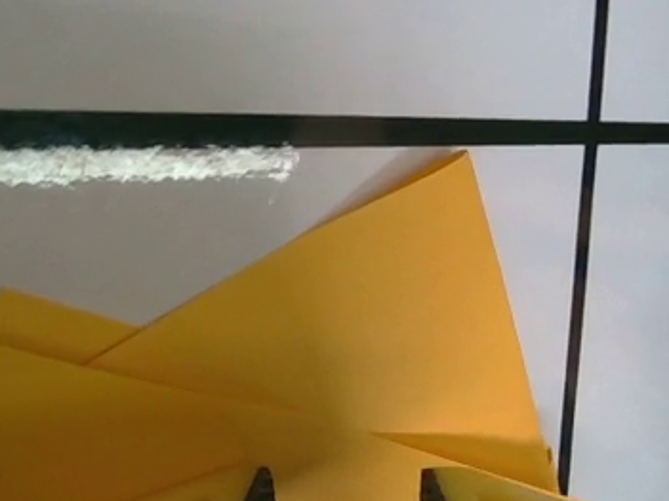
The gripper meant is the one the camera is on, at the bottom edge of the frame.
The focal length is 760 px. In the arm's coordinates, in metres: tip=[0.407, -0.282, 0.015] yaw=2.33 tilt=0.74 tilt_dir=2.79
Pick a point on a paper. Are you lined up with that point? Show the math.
Paper: at (347, 364)
Where the gripper would land if lowered vertically: (313, 480)
Offset right in the image ≈ 0.005 m
Offset up in the image ≈ 0.014 m
Image right, in the arm's axes = (cos(yaw), sin(yaw)) = (cos(2.33), sin(2.33)) = (-0.688, 0.725)
Image up, in the arm's axes = (-sin(yaw), cos(yaw)) = (-0.725, -0.688)
Move = offset right × image right + offset up × image up = 0.005 × (-0.688, 0.725) + 0.014 × (-0.725, -0.688) = (-0.014, -0.006) m
Goal = tip + move = (0.407, -0.282) + (-0.014, -0.006) = (0.393, -0.288) m
Distance to move = √((-0.014)² + (-0.006)²) = 0.015 m
Lined up (within 0.02 m)? 0.015 < 0.02, so yes
